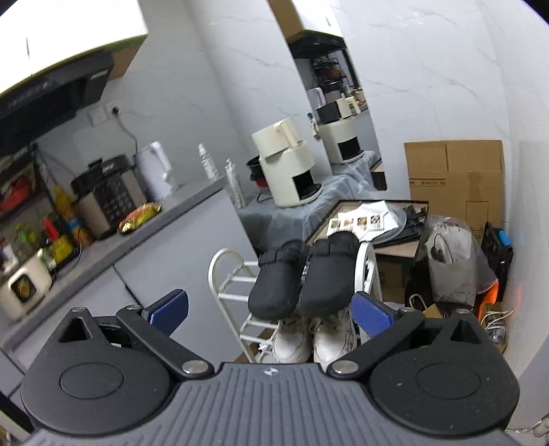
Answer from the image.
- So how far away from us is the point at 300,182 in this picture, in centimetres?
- 111.6 centimetres
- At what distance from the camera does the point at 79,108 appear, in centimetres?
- 85.1 centimetres
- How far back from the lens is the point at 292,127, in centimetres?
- 95.4 centimetres
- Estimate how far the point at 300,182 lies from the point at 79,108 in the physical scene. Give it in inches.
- 45.4 inches
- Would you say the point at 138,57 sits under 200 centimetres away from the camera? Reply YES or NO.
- YES
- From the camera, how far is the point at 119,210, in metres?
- 0.801 metres
